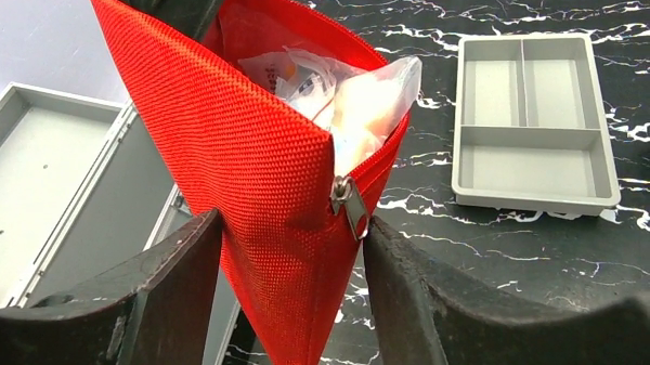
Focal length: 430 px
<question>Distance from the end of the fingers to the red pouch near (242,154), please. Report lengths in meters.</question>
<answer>~0.045m</answer>
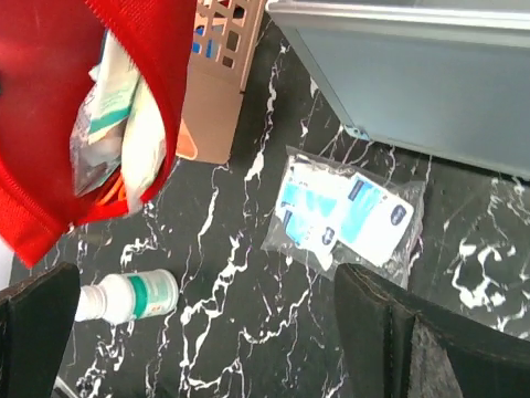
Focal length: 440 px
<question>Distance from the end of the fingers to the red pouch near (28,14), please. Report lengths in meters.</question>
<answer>~0.121m</answer>
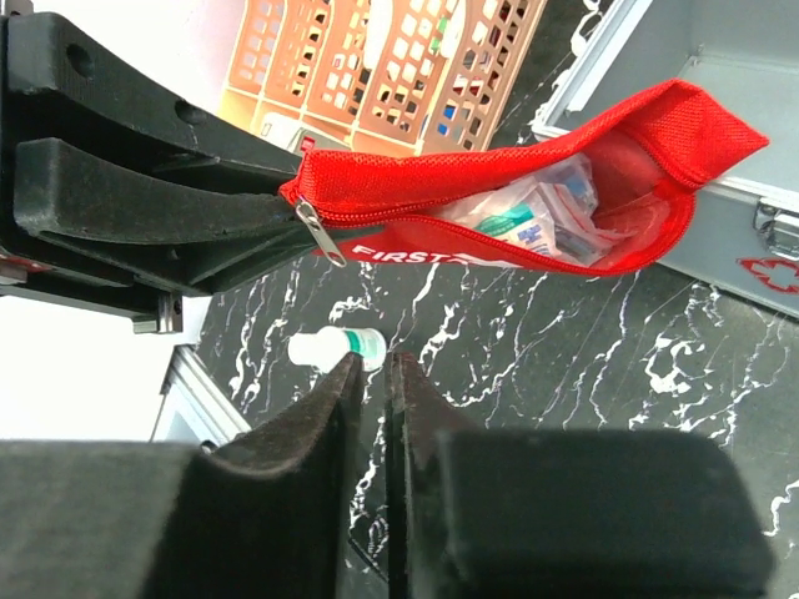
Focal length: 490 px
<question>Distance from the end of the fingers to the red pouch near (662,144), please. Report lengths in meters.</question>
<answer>~0.144m</answer>
